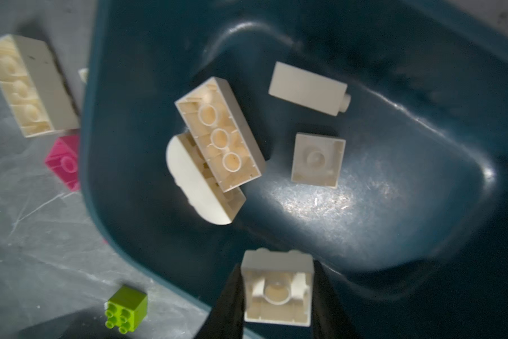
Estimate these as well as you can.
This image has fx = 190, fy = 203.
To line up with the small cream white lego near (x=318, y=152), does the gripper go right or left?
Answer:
right
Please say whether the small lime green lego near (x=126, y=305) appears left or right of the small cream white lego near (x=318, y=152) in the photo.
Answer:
left
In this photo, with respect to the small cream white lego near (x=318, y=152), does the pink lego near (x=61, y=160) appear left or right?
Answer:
left
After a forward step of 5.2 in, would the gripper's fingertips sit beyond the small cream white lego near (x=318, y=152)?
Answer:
Yes
